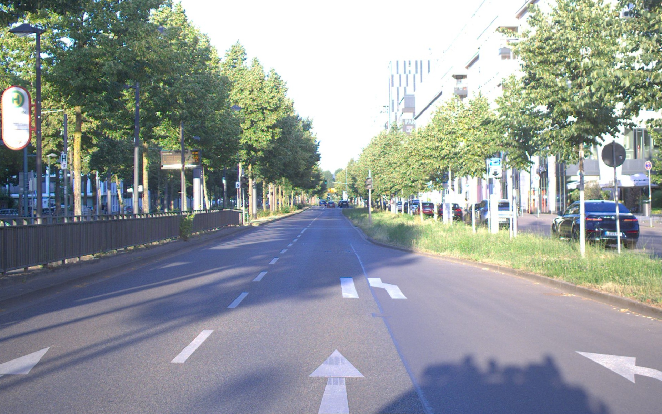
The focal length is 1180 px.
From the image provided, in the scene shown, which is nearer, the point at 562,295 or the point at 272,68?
the point at 562,295

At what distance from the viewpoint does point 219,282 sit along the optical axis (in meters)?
23.1

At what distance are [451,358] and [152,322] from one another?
192 inches

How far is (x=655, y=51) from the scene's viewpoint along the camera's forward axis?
1702cm

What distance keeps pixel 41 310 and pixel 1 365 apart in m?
5.72

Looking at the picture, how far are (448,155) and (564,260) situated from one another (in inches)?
1148

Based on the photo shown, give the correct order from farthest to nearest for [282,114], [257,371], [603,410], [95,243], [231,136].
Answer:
[282,114], [231,136], [95,243], [257,371], [603,410]

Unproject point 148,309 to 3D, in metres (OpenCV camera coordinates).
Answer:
(-2.60, 1.53, 16.96)

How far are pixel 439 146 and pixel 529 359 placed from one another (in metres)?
45.3

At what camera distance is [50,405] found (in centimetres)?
903

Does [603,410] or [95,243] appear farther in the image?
[95,243]

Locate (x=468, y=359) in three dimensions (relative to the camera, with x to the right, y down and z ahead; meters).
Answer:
(1.41, 1.58, 12.01)

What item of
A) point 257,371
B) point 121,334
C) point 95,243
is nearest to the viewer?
point 257,371

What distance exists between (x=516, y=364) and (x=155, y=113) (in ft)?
86.6

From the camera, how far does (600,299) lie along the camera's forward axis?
64.5 ft

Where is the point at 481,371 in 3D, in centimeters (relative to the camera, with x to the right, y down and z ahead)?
(144, 158, 1112)

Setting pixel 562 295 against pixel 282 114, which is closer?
pixel 562 295

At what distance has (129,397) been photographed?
9.42 metres

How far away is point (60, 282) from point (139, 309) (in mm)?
3968

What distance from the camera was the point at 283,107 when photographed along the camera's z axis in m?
74.6

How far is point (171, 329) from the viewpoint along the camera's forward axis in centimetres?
1433

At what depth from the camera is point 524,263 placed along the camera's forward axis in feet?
86.0

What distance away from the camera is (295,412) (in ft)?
28.9
